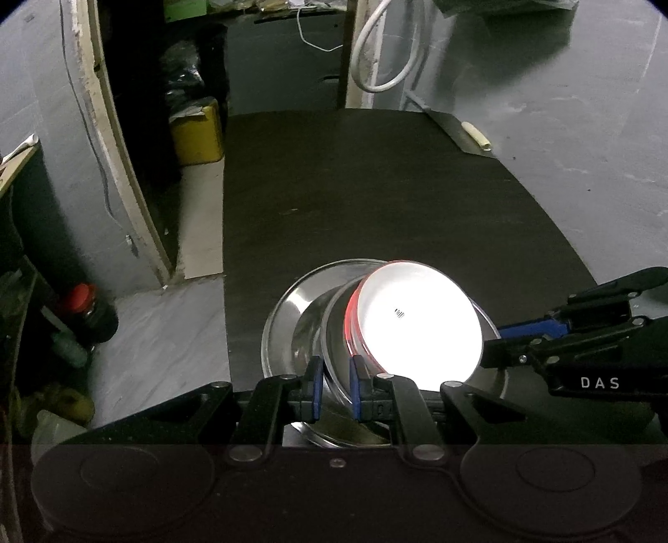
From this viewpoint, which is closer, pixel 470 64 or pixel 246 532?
pixel 246 532

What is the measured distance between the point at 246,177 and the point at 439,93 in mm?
537

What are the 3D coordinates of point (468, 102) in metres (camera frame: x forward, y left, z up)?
(0.531, -0.277, 0.391)

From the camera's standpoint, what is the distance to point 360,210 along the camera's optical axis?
36.2 cm

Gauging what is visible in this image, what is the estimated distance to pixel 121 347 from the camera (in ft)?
3.18

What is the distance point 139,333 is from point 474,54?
1.34 meters

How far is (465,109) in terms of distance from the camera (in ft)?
1.80

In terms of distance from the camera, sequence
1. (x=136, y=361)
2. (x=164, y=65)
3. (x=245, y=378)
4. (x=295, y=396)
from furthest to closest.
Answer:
(x=164, y=65) → (x=136, y=361) → (x=245, y=378) → (x=295, y=396)

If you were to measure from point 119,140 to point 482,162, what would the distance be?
3.018 feet

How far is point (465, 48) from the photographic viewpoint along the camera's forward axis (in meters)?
0.47

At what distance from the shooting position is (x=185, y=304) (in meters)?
1.11

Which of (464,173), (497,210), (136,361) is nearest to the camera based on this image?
(497,210)

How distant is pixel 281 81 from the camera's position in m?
0.97

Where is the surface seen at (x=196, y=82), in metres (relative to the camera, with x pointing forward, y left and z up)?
(1.260, 0.740, 1.078)

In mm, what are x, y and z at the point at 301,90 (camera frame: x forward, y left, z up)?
(1025, 137, 762)

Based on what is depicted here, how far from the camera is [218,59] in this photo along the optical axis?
1248 millimetres

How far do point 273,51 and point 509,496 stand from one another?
4.058 ft

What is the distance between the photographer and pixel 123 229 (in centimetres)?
86.3

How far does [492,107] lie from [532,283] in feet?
1.24

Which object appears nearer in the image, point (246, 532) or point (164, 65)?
point (246, 532)

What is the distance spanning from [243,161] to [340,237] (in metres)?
0.20

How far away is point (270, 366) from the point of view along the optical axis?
21.1cm
